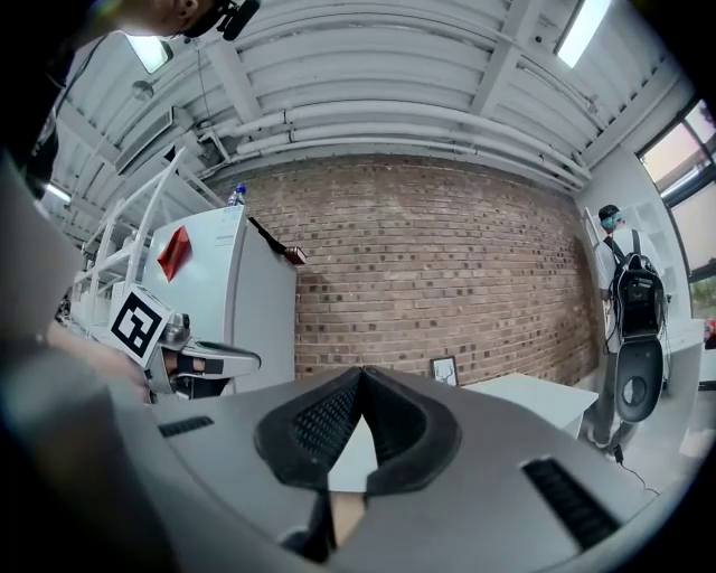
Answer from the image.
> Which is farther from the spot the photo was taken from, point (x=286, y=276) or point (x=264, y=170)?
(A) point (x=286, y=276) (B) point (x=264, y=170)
B
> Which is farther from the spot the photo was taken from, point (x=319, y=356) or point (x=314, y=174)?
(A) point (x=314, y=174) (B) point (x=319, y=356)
A
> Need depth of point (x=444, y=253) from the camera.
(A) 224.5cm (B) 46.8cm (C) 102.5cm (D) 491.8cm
C
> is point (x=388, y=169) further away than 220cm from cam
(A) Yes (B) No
B
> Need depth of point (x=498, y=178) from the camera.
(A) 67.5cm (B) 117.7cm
B
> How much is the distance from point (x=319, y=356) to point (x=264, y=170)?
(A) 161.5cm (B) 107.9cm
A
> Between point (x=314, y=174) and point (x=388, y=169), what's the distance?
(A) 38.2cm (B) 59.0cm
B
